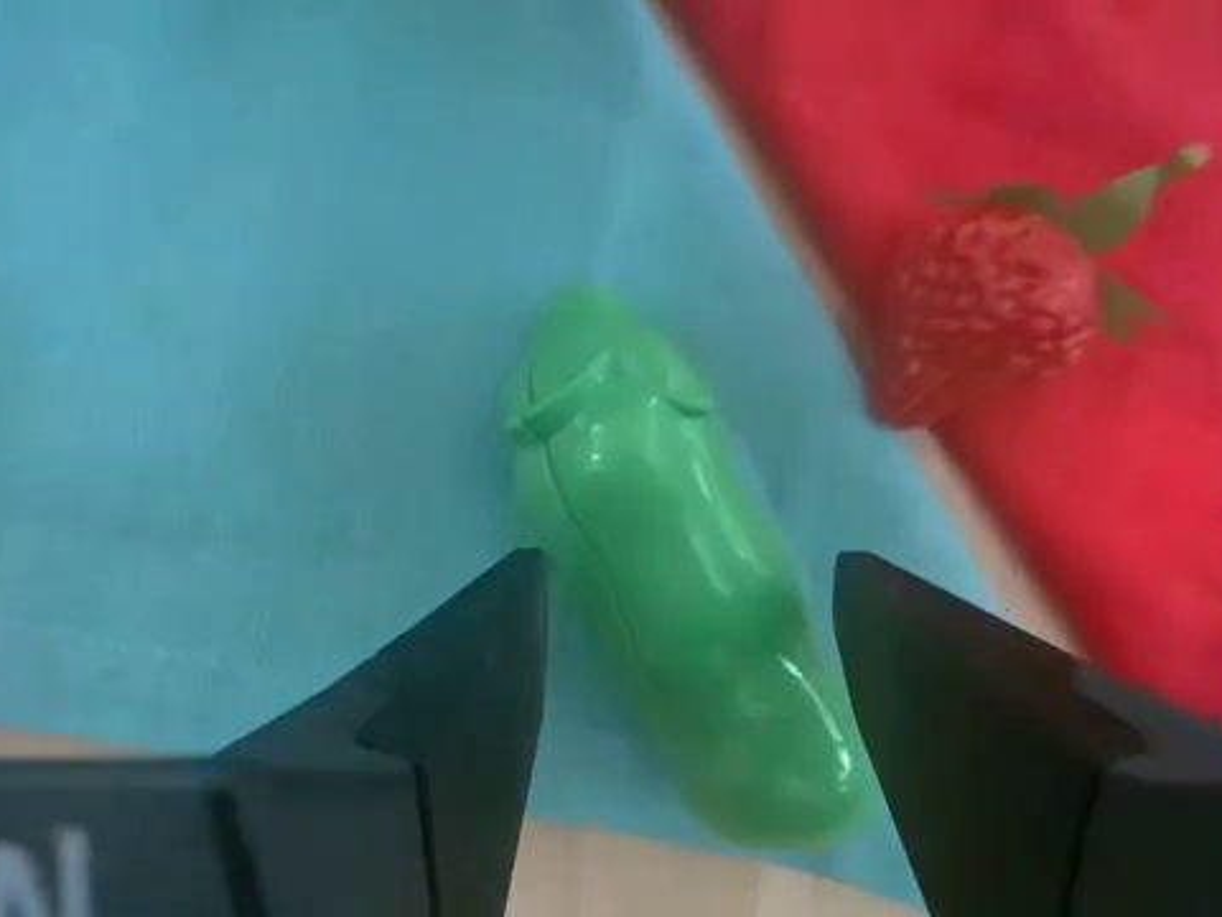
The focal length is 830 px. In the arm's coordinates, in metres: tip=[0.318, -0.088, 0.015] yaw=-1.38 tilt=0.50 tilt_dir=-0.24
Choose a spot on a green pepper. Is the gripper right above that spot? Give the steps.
Green pepper: at (681, 599)
Spot straight below the gripper: (669, 593)
Error right in the image ≈ 0.002 m
Error up in the image ≈ 0.000 m
Image right, in the arm's axes = (cos(yaw), sin(yaw)) = (cos(-1.38), sin(-1.38)) = (0.190, -0.982)
Image up, in the arm's axes = (-sin(yaw), cos(yaw)) = (0.982, 0.190)
Move = error right × image right + error up × image up = 0.002 × (0.190, -0.982) + 0.000 × (0.982, 0.190) = (0.000, -0.002) m
Target = tip + move = (0.318, -0.088) + (0.000, -0.002) = (0.318, -0.090) m
Distance to move = √(0.000² + (-0.002)²) = 0.002 m
Lined up (within 0.02 m)? 0.002 < 0.02, so yes
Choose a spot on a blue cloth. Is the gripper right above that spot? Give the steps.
Blue cloth: at (166, 383)
Spot straight below the gripper: (669, 593)
Error right in the image ≈ -0.070 m
Error up in the image ≈ 0.030 m
Image right, in the arm's axes = (cos(yaw), sin(yaw)) = (cos(-1.38), sin(-1.38)) = (0.190, -0.982)
Image up, in the arm's axes = (-sin(yaw), cos(yaw)) = (0.982, 0.190)
Move = error right × image right + error up × image up = -0.070 × (0.190, -0.982) + 0.030 × (0.982, 0.190) = (0.016, 0.074) m
Target = tip + move = (0.318, -0.088) + (0.016, 0.074) = (0.334, -0.014) m
Distance to move = √(0.016² + 0.074²) = 0.076 m
Lined up (within 0.02 m)? 0.076 ≥ 0.02, so no
